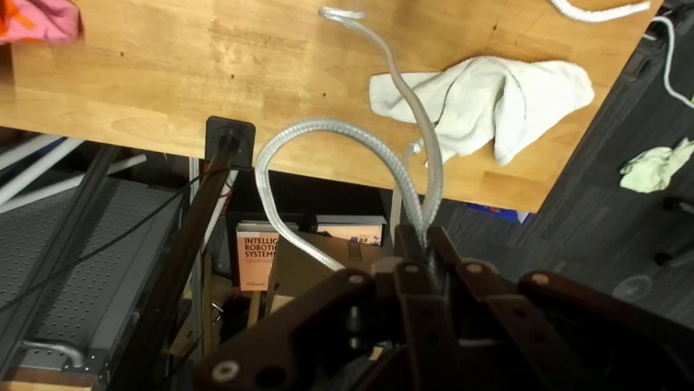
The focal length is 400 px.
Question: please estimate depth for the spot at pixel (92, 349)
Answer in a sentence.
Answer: The spot at pixel (92, 349) appears at a camera distance of 961 mm.

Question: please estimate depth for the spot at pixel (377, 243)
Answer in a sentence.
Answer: The spot at pixel (377, 243) appears at a camera distance of 1264 mm.

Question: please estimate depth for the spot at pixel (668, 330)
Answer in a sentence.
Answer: The spot at pixel (668, 330) appears at a camera distance of 98 mm.

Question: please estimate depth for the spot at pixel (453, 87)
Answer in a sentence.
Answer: The spot at pixel (453, 87) appears at a camera distance of 599 mm.

